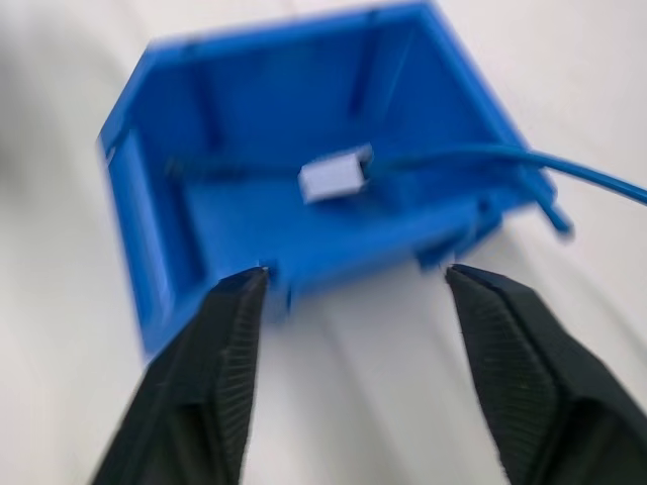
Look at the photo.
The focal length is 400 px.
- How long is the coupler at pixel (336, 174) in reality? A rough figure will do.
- About 0.03 meters.
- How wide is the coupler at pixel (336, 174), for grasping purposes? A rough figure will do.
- About 0.02 meters.
